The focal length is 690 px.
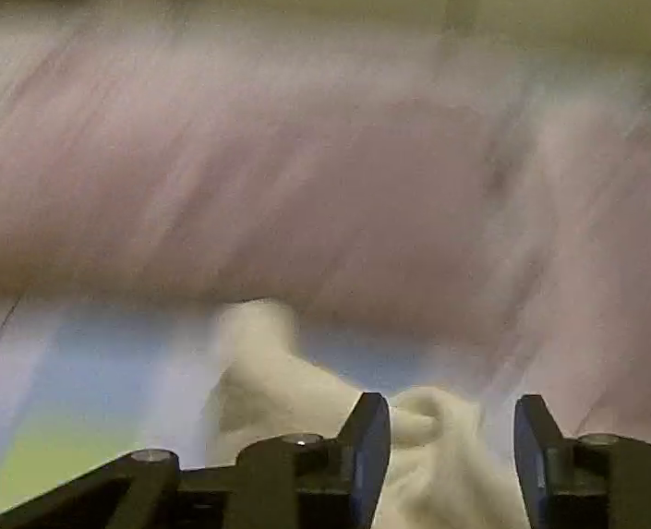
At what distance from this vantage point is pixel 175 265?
0.781 m

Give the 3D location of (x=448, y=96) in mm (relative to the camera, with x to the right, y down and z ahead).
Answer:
(170, -240, 948)

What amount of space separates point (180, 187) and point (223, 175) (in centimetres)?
5.4

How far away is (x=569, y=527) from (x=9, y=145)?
0.873m

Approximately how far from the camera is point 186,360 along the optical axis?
81.2 cm

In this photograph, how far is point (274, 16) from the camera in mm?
2166

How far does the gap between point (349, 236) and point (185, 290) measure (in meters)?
0.201

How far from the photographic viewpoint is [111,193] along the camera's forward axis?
79.6 cm

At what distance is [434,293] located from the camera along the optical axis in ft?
2.557

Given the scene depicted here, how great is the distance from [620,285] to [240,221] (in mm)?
457

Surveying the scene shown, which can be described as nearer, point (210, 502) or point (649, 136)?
point (210, 502)

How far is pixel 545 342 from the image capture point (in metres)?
0.788

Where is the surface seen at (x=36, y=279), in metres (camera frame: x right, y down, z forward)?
(-0.353, 0.019, 0.783)

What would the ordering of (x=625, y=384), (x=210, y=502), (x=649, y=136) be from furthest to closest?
(x=649, y=136), (x=625, y=384), (x=210, y=502)

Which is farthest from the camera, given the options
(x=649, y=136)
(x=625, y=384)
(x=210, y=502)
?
(x=649, y=136)

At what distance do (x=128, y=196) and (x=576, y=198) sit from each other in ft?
1.815

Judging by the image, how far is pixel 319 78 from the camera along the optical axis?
96.4 centimetres

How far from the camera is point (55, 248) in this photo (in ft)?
2.536

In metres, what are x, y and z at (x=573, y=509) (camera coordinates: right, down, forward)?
(0.035, 0.037, 0.092)

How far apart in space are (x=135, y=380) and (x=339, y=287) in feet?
0.871

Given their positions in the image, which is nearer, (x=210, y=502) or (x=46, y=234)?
(x=210, y=502)

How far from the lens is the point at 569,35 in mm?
2106

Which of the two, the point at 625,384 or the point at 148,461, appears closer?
the point at 148,461
